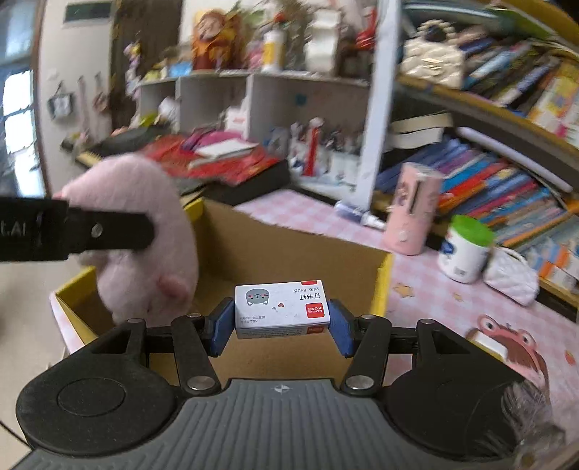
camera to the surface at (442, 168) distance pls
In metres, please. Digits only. 0.525
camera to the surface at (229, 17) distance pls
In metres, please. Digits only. 0.656
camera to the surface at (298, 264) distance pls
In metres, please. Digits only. 0.319
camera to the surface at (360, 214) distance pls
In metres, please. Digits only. 0.561
